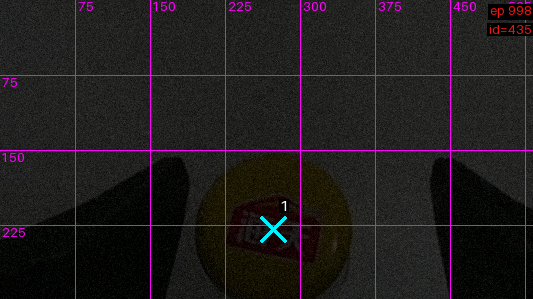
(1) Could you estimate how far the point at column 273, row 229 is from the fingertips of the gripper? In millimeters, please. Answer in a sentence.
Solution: The point at column 273, row 229 lies roughly 32 mm from the fingertips.
